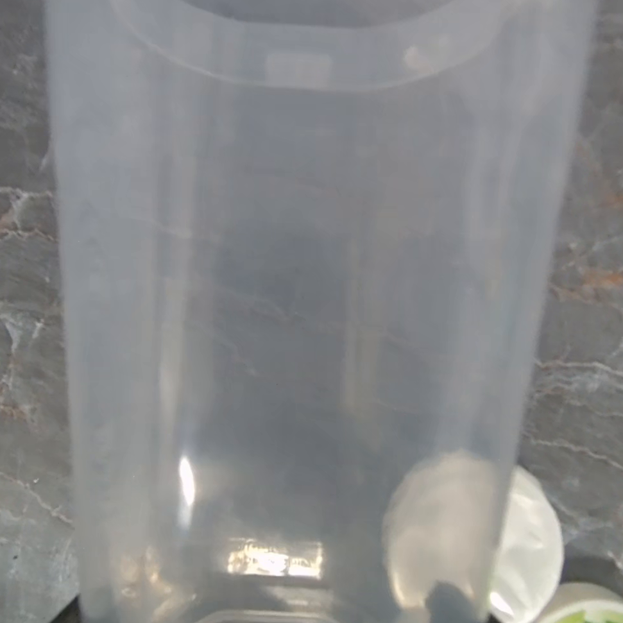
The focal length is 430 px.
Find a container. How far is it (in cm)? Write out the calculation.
Pixel: (315, 133)
Edge pixels: (67, 356), (531, 356)
Size in pixels = 531 - 67 = 464 px
Physical size ≈ 12.8 cm
Depth = focal length · physical size / size in pixels = 430 · 12.8 / 464 = 11.9 cm
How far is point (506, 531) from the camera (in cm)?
11.1
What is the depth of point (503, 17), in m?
0.112
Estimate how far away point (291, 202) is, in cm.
11.6
